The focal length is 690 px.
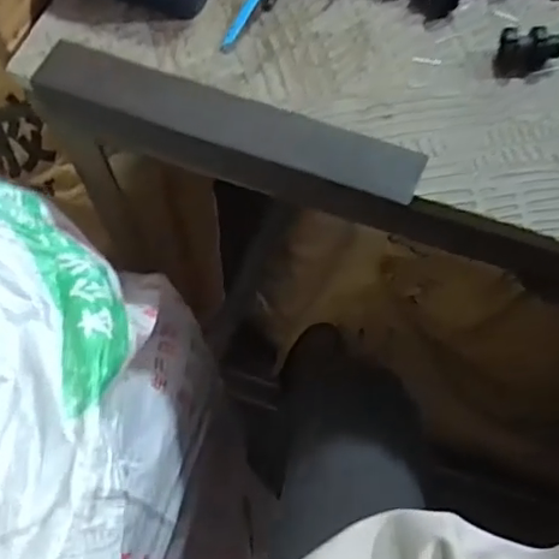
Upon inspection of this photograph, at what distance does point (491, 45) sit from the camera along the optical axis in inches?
17.75

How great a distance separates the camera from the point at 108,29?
459mm

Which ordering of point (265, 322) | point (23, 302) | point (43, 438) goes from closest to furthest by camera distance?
point (43, 438) < point (23, 302) < point (265, 322)

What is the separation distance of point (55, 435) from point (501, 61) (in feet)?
1.136

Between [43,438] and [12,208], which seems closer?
[43,438]

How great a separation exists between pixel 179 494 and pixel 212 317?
49.6cm

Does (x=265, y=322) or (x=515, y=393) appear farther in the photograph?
(x=265, y=322)

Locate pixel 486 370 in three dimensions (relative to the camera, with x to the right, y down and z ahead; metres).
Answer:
(0.309, 0.136, 1.011)

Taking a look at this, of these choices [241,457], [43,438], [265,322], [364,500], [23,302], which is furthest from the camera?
[265,322]

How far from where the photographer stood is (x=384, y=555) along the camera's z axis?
233 millimetres

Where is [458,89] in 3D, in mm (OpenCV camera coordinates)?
(112, -118, 433)

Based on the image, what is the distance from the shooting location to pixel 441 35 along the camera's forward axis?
459 mm

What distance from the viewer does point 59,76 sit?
0.438 meters

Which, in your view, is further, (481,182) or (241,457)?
(241,457)

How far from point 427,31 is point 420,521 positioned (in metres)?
0.333

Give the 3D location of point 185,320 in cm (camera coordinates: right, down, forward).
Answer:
(-8.3, 3.7, 62.3)

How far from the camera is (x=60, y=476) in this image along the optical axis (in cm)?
36.1

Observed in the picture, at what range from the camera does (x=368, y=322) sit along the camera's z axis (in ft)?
3.529

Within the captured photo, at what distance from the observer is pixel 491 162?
0.410 m

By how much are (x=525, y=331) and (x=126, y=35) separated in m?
0.687

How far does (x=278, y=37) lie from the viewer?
0.457 meters

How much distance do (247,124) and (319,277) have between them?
871mm

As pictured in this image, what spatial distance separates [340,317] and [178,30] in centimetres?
69.4
